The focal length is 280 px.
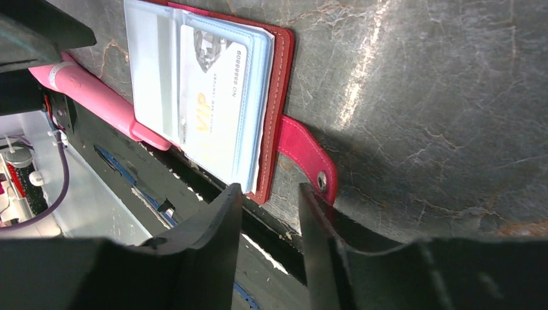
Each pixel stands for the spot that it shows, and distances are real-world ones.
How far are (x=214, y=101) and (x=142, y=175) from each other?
174 mm

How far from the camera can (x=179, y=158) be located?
252 millimetres

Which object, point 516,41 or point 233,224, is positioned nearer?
point 516,41

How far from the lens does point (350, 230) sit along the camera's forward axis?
8.2 centimetres

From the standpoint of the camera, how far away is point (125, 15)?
0.678 ft

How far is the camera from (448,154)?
104 mm

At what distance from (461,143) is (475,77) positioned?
0.023m

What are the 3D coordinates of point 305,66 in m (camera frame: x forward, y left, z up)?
(0.132, -0.016, 0.042)

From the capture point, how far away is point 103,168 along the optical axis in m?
0.362

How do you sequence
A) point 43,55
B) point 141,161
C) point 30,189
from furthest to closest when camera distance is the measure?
point 30,189, point 141,161, point 43,55

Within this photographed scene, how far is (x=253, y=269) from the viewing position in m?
0.214

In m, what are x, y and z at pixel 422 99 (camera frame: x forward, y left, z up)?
(0.104, -0.056, 0.021)

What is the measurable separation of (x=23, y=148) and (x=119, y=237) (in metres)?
0.486

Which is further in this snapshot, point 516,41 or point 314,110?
point 314,110

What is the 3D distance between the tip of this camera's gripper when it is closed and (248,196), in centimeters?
3.8

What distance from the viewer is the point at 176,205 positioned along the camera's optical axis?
0.265m

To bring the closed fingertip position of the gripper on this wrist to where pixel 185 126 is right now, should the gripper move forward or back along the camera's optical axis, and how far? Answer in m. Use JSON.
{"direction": "forward", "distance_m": 0.047}

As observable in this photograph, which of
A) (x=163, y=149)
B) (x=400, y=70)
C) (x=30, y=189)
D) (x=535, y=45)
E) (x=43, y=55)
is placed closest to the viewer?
(x=535, y=45)

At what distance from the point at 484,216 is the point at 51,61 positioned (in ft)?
0.821

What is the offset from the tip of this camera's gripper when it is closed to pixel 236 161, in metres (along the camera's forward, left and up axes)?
(0.022, 0.021, 0.014)

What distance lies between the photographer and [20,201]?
105.7 cm

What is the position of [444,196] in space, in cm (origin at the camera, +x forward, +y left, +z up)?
(11.0, -6.8, -1.6)

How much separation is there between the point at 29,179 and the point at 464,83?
0.990 m

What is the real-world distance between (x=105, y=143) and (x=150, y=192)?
10.0 centimetres

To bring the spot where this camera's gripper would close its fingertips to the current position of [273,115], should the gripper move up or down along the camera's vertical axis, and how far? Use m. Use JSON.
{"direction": "up", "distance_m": 0.038}

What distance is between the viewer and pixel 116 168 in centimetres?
32.8
